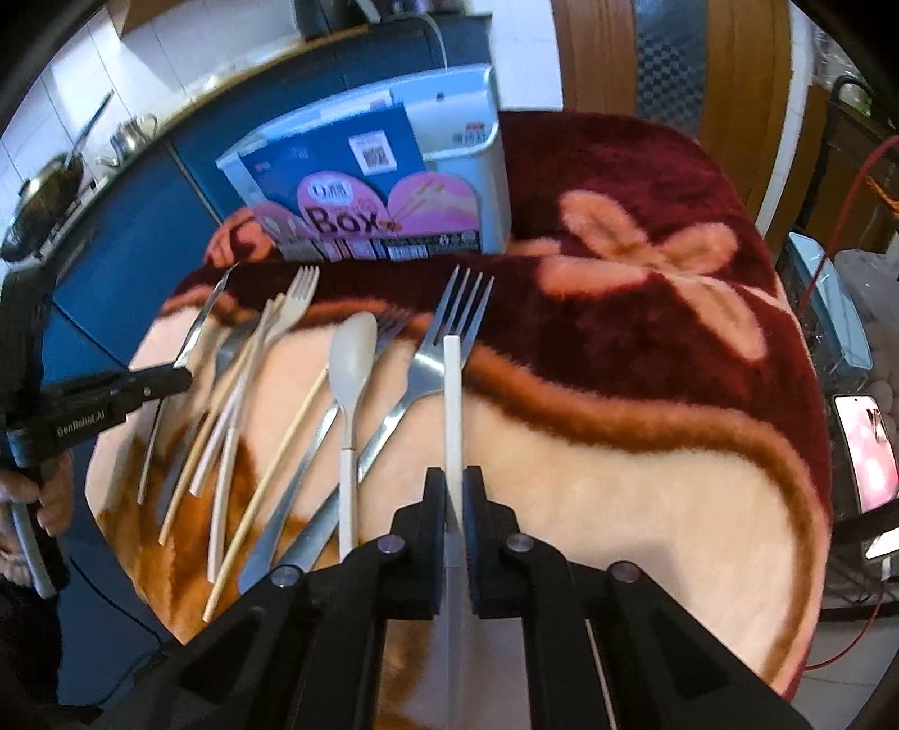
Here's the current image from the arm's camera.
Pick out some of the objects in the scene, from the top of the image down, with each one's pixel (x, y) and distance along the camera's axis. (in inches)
1. white plastic fork: [301, 292], 8.3 in
2. silver metal fork: [390, 323], 7.2 in
3. white spoon: [353, 345], 6.6 in
4. silver metal fork: [426, 372], 6.4 in
5. wooden chopstick: [221, 395], 7.5 in
6. wooden chopstick: [252, 511], 5.7 in

